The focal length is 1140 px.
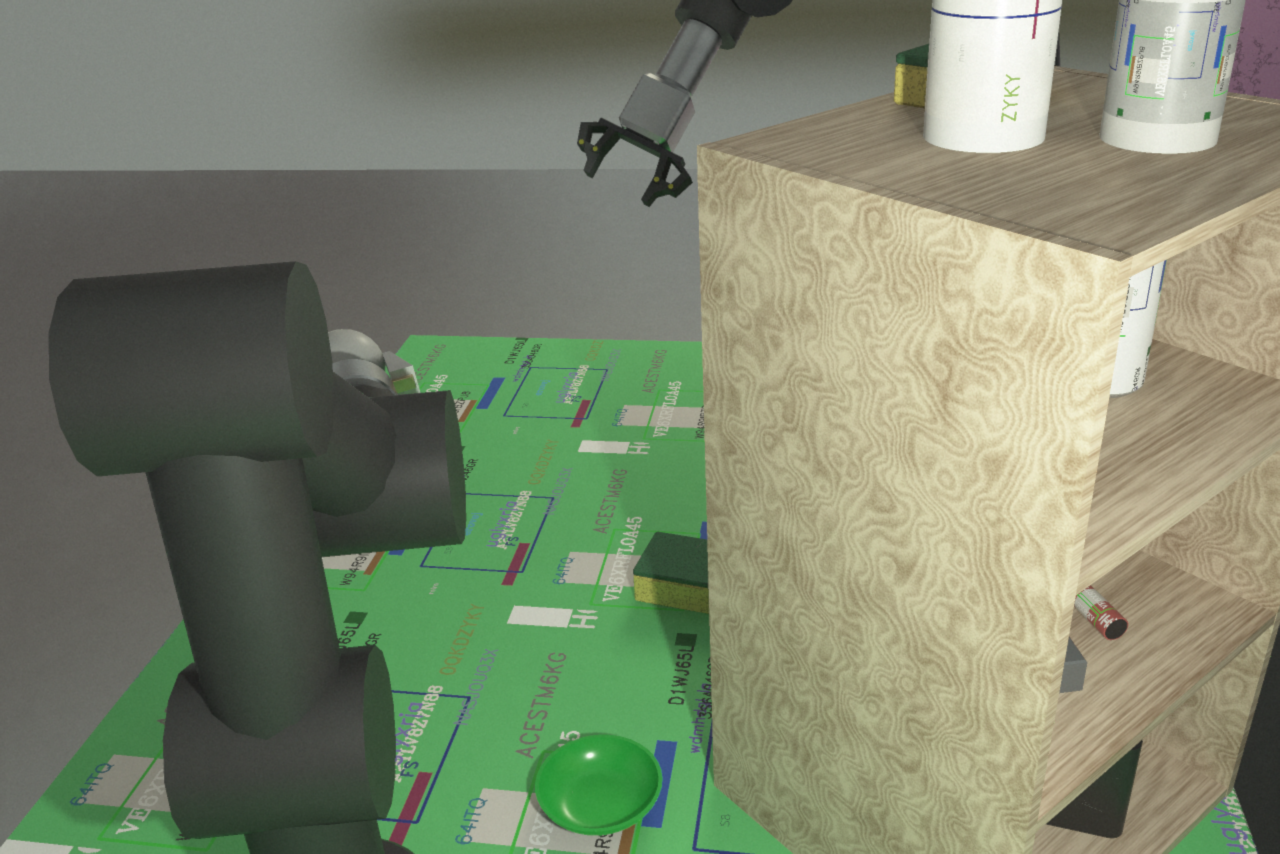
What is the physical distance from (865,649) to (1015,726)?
10.4 centimetres

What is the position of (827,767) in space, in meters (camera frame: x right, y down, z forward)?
(0.124, 0.225, 0.751)

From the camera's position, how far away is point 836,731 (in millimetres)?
729

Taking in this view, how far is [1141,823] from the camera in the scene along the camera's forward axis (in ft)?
2.69

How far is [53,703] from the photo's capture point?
2301 millimetres

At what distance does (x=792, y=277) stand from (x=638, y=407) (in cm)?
82.7

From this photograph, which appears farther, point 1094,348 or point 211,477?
point 211,477

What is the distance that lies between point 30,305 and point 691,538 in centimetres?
392.0

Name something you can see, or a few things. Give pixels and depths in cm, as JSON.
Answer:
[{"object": "bowl", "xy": [598, 784], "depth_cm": 88.7}]

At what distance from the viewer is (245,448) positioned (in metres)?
0.56

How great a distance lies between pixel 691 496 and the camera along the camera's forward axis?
1249 mm

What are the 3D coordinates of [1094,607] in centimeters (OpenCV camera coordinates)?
(30.2, 12.0, 75.5)

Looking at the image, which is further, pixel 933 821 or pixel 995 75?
pixel 933 821

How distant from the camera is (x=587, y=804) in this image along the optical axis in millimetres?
870

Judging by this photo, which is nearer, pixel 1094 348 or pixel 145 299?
pixel 1094 348

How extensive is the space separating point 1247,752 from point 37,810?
155.2 centimetres

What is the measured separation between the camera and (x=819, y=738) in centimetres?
74.7

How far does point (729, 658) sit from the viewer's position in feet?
2.63
